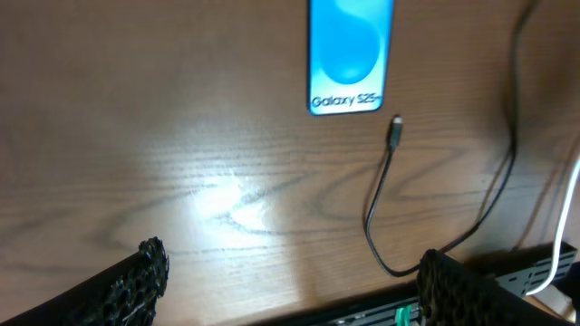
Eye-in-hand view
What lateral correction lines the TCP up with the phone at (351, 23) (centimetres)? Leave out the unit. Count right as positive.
4.9
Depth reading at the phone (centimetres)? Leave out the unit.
24.4
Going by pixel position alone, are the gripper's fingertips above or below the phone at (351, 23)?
below
